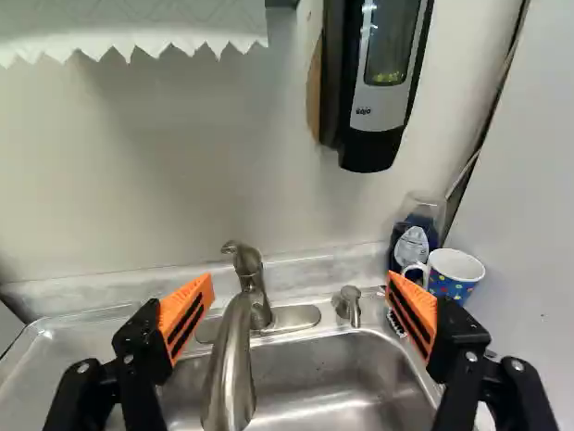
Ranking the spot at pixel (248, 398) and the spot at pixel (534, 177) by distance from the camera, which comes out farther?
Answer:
The spot at pixel (534, 177)
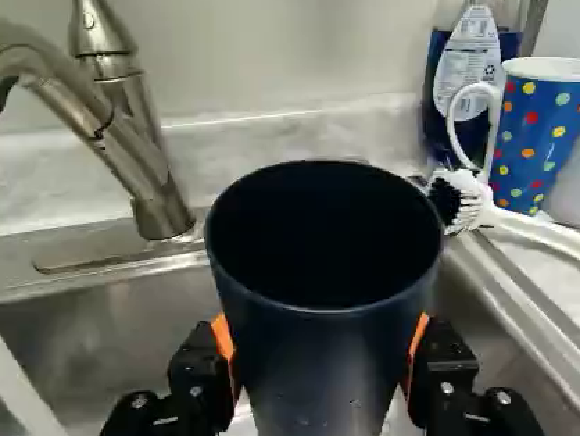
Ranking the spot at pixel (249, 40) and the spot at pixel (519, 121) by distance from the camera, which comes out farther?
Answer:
The spot at pixel (249, 40)
